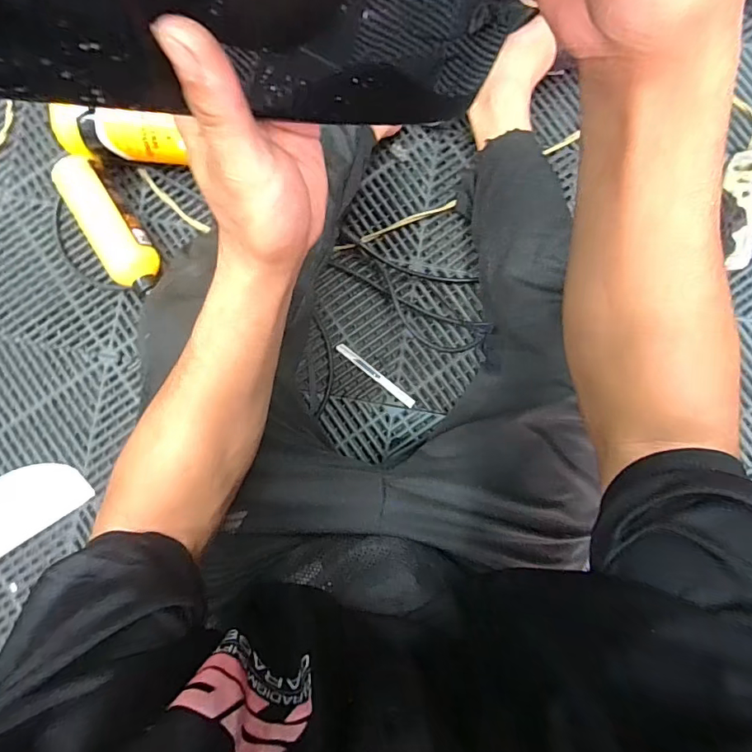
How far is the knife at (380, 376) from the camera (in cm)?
63.4
